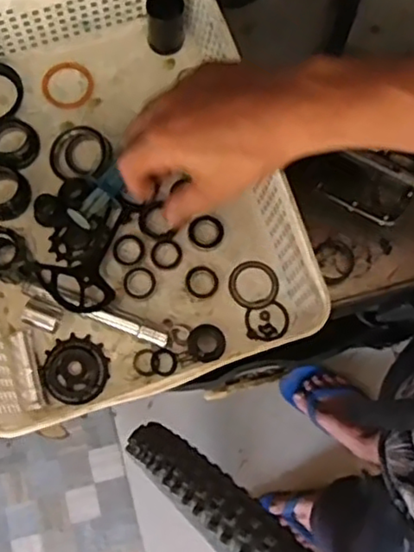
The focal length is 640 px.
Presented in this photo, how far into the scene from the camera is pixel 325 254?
1.800ft

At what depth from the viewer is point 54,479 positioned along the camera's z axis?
1333mm

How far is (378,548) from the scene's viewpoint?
63.3cm

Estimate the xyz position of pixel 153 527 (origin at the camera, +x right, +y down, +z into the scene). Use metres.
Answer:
(-0.110, 0.504, 1.323)

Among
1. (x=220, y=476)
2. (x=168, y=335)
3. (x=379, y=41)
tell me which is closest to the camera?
(x=168, y=335)

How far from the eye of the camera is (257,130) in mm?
379

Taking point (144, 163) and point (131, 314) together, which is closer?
point (144, 163)

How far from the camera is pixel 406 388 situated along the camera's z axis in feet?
1.969

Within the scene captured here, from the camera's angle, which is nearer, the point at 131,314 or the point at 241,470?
the point at 131,314

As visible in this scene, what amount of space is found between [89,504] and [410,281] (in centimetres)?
99.9

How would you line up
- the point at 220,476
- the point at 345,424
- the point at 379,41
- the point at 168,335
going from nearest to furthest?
the point at 168,335 < the point at 379,41 < the point at 220,476 < the point at 345,424

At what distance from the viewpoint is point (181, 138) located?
15.27 inches

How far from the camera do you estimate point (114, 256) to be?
511 millimetres

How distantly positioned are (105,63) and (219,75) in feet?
0.624

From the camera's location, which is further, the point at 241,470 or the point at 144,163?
the point at 241,470

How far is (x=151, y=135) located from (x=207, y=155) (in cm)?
3.7

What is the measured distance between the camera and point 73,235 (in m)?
0.513

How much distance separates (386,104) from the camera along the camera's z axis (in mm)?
364

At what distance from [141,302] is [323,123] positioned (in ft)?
0.696

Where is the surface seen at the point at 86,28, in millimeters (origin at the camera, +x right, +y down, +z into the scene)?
(-106, -219, 541)

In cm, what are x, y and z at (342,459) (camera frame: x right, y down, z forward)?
(26.4, 35.7, 130.4)

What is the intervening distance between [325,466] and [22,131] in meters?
1.002

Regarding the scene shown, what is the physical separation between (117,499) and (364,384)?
55.2cm
